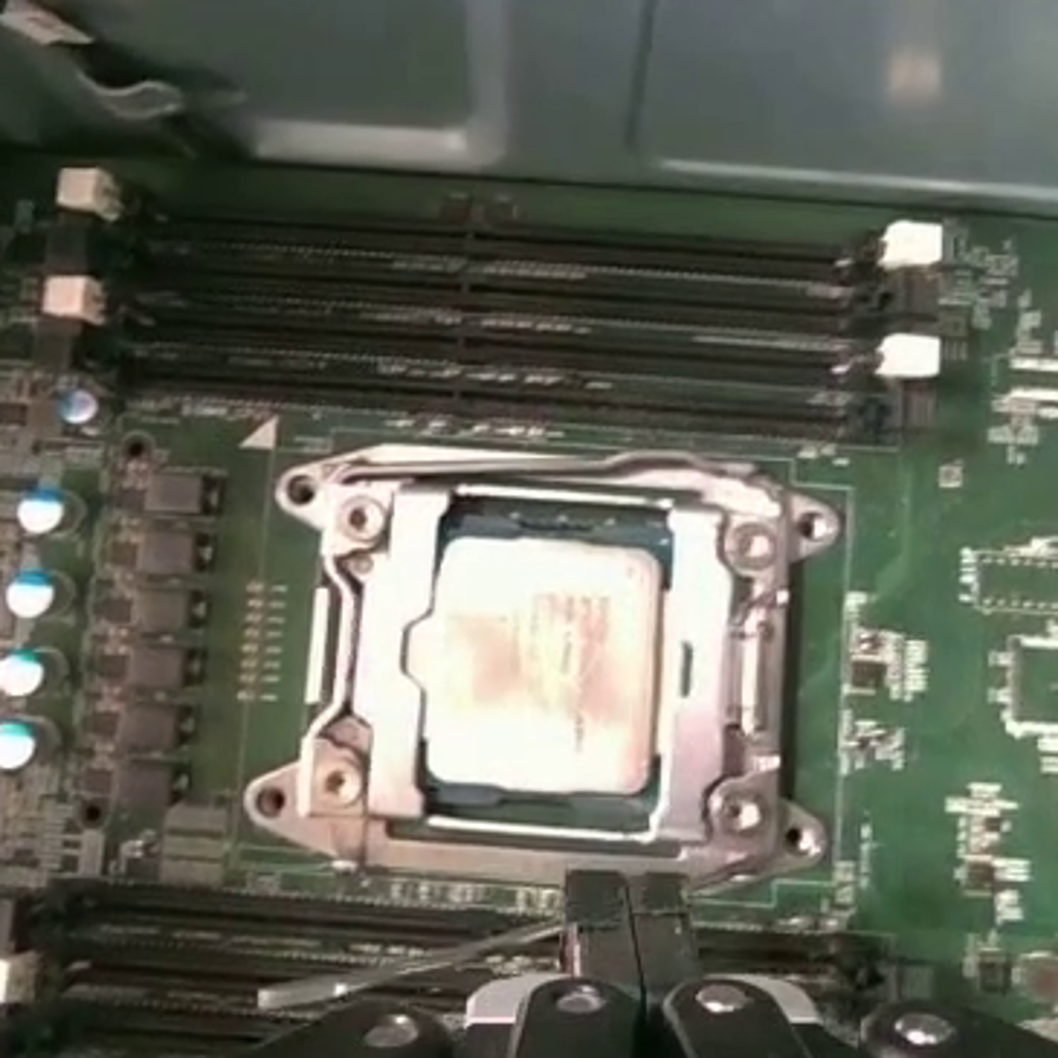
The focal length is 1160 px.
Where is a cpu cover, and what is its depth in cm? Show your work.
Pixel: (726, 647)
Edge pixels: (312, 656), (781, 677)
Span in the image = √((781 − 312)² + (677 − 656)²) = 469 px
Physical span ≈ 8.3 cm
Distance from the camera = focal length × physical span / span in the image = 1160 × 8.3 / 469 = 20.5 cm
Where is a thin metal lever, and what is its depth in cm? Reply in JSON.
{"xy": [410, 969], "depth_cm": 19.4}
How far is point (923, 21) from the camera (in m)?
0.162
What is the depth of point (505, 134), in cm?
20.7
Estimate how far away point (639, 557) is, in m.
0.203
